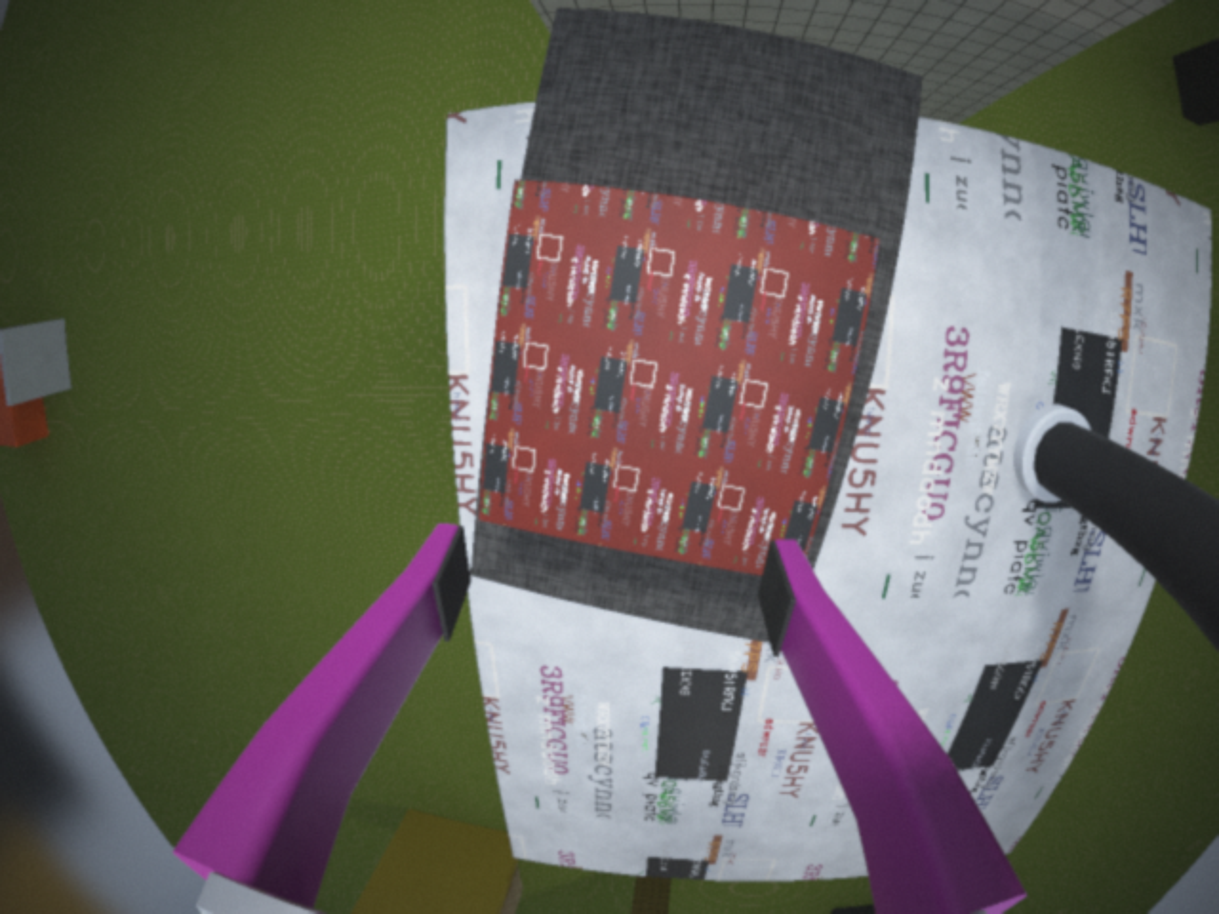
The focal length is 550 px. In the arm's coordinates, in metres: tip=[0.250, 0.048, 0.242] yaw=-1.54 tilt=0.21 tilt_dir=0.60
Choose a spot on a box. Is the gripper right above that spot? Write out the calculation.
Box: at (669, 372)
Going straight down, the gripper lands at: (670, 378)
Gap right in the image ≈ -0.001 m
Gap up in the image ≈ 0.004 m
Image right, in the arm's axes = (cos(yaw), sin(yaw)) = (cos(-1.54), sin(-1.54)) = (0.031, -1.000)
Image up, in the arm's axes = (-sin(yaw), cos(yaw)) = (1.000, 0.031)
Move = gap right · image right + gap up · image up = -0.001 · (0.031, -1.000) + 0.004 · (1.000, 0.031) = (0.004, 0.001) m
Goal = tip + move = (0.250, 0.048) + (0.004, 0.001) = (0.254, 0.049) m
Distance to move = √(0.004² + 0.001²) = 0.004 m
Lined up (within 0.02 m)? 0.004 < 0.02, so yes
